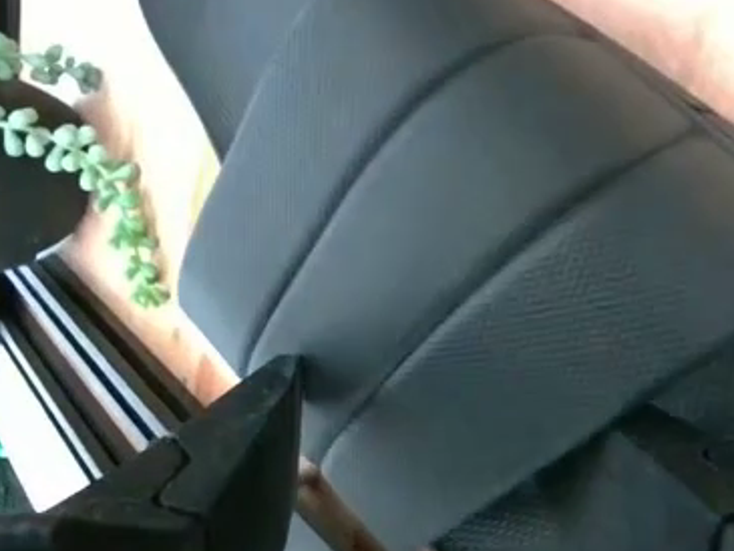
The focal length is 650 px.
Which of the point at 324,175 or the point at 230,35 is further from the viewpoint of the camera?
the point at 230,35

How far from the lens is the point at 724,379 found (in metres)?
0.104

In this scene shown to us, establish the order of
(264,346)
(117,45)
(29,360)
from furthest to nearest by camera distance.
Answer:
(29,360), (117,45), (264,346)

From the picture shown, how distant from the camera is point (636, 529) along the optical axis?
0.065 meters

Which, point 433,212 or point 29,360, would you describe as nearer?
point 433,212

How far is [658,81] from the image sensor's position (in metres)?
0.123

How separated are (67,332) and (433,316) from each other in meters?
0.274

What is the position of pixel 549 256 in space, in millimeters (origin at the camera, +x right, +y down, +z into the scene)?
(23, -2, 85)

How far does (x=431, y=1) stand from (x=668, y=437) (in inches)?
2.77

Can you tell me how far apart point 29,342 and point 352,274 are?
1.152ft

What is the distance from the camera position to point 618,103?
90 mm

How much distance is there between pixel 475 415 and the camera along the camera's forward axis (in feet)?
0.308

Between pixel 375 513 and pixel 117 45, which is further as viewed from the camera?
pixel 117 45

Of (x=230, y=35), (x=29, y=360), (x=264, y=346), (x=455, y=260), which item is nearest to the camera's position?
(x=455, y=260)

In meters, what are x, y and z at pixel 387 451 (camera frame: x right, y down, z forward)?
(0.003, 0.028, 0.105)

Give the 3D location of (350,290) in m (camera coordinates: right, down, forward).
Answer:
(-0.003, 0.002, 0.104)

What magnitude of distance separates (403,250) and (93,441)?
0.878ft

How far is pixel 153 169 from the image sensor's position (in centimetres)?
26.2

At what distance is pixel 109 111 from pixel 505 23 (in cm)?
23.6

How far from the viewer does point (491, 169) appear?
0.292 ft

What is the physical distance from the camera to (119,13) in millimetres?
273

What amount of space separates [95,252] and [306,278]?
23.6 centimetres

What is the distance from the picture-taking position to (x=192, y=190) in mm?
243
